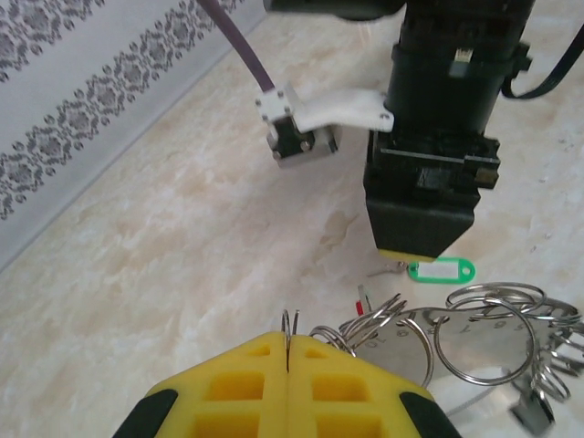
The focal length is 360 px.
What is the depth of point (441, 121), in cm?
18.3
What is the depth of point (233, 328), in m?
0.327
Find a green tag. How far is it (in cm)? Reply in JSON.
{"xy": [447, 269], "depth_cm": 28.1}
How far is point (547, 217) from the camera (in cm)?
27.6
